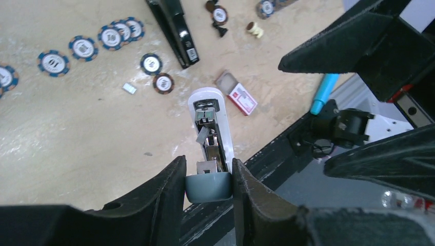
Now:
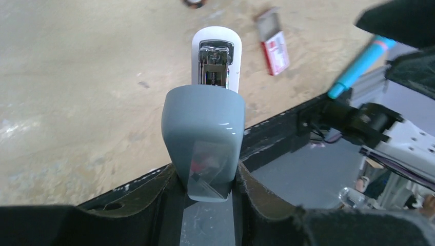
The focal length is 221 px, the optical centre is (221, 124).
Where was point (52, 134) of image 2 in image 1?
[95, 206]
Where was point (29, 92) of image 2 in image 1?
[77, 181]
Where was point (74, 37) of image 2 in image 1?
[96, 139]
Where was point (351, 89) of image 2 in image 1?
[332, 101]
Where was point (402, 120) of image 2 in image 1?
[373, 117]
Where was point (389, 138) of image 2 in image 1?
[368, 136]
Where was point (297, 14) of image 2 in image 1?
[249, 66]
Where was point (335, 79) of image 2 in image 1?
[312, 97]
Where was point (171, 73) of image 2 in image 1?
[165, 140]
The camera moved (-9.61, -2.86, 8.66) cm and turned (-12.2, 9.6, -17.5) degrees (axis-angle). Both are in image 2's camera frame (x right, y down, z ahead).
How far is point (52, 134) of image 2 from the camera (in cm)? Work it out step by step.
In image 1: (95, 206)
Lens distortion: small
Corrected for the turn = (95, 206) rotated by (12.2, -9.6, 17.5) degrees = (33, 113)
Parallax in y = 113 - 134 = -21 px
Pixels from centre = 113 - 124 = -11 px
Depth = (focal length × move down - pixels from centre × move ahead) / parallax = (221 × (-2.86) - (-11) × 8.66) / (-21) = (-632.06 - (-95.26)) / (-21) = -536.8 / (-21) = 25.6 cm
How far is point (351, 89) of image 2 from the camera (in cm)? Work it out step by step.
In image 1: (332, 101)
Lens distortion: small
Corrected for the turn = (332, 101) rotated by (12.2, -9.6, 17.5) degrees = (300, 84)
Parallax in x = 300 - 351 = -51 px
Pixels from centre = 300 - 221 = 79 px
Depth = (focal length × move right - pixels from centre × move ahead) / parallax = (221 × (-9.61) - 79 × 8.66) / (-51) = (-2123.81 - 684.14) / (-51) = -2807.95 / (-51) = 55.1 cm
